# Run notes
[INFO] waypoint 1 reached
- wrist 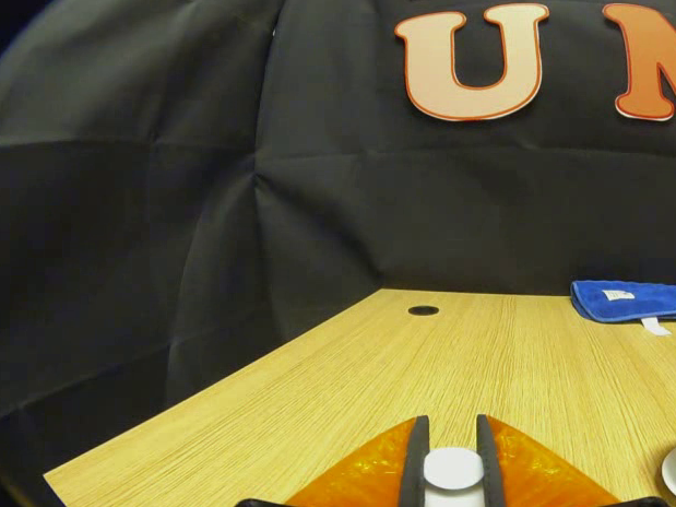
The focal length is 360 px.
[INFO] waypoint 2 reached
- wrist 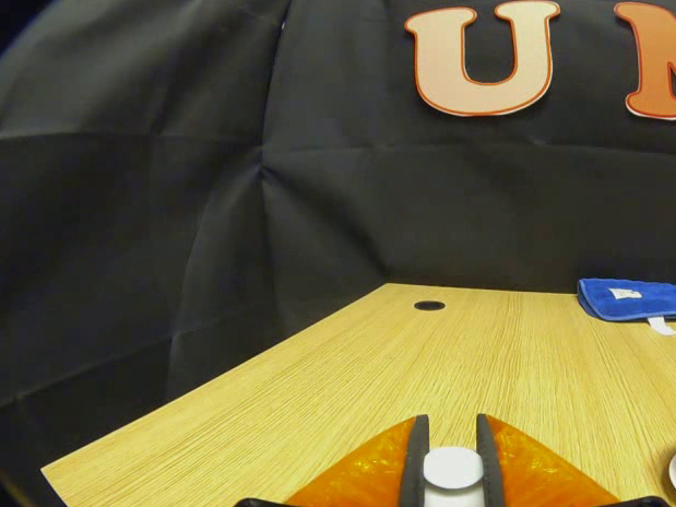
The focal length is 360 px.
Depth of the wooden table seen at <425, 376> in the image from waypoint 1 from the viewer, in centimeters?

Approximately 36.5 cm

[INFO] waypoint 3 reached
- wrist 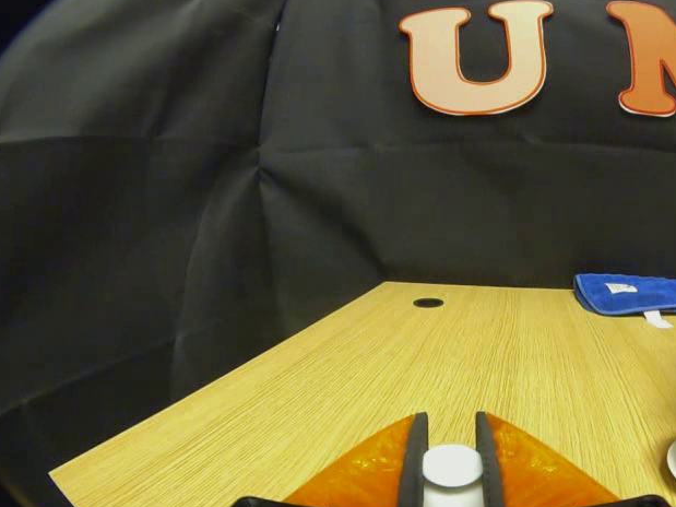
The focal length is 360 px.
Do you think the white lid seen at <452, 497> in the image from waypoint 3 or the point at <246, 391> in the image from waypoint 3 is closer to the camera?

The white lid seen at <452, 497> in the image from waypoint 3

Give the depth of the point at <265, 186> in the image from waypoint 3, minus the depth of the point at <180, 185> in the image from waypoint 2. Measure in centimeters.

20.1 cm

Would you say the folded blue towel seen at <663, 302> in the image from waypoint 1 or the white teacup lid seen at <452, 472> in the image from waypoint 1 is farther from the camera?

The folded blue towel

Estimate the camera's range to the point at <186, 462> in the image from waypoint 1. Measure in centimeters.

Approximately 22.0 cm

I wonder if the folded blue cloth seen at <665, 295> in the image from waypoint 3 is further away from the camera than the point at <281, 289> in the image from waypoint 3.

Nope

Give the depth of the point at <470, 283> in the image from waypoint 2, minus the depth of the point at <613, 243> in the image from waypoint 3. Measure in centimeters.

16.9 cm

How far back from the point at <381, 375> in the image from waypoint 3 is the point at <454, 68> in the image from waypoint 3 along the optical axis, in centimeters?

Approximately 22.0 cm

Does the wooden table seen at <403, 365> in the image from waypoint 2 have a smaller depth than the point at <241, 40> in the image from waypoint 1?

Yep

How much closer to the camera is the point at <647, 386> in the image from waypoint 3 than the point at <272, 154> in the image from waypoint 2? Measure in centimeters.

51.1 cm

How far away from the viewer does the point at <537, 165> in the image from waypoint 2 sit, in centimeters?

Approximately 55.6 cm

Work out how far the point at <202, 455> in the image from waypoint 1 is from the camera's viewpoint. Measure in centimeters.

Approximately 23.3 cm

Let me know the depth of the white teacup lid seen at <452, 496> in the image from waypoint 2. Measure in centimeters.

Approximately 8.0 cm

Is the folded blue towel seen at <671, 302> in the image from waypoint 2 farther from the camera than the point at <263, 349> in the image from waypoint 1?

Nope

